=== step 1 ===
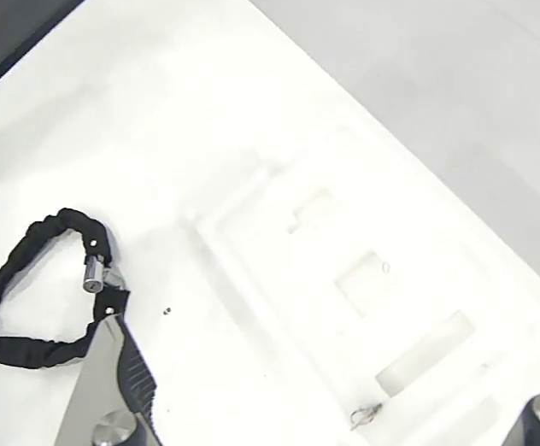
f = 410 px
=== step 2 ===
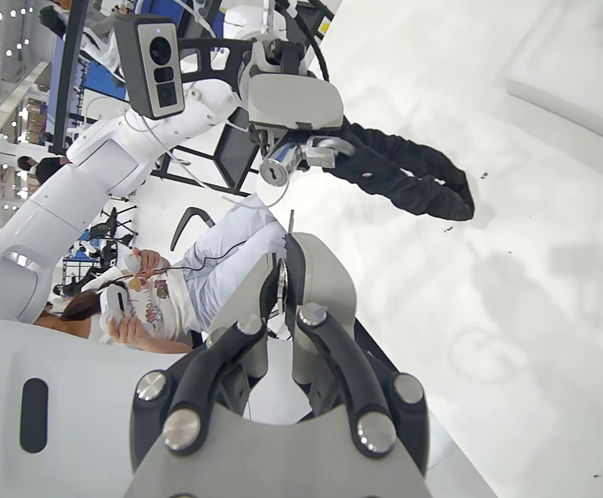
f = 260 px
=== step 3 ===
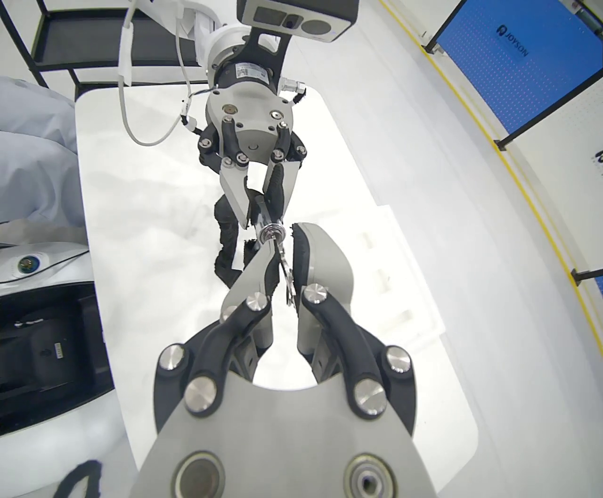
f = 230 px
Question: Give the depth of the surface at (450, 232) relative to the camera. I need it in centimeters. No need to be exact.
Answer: 151 centimeters.

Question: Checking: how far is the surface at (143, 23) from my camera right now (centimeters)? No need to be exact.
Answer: 82 centimeters.

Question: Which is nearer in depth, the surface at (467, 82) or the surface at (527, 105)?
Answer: The surface at (527, 105).

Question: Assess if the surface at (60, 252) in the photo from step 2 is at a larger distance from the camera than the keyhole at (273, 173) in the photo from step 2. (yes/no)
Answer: Yes.

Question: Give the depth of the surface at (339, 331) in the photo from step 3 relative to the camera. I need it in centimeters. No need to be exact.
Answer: 7 centimeters.

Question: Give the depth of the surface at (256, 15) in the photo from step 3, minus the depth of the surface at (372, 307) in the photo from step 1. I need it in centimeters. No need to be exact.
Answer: -23 centimeters.

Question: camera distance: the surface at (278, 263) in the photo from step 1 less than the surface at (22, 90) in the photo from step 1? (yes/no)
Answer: Yes.

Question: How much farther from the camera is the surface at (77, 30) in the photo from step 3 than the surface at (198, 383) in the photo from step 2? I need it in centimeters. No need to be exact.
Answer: 65 centimeters.

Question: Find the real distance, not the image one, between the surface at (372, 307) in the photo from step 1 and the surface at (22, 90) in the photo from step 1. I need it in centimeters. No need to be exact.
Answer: 59 centimeters.

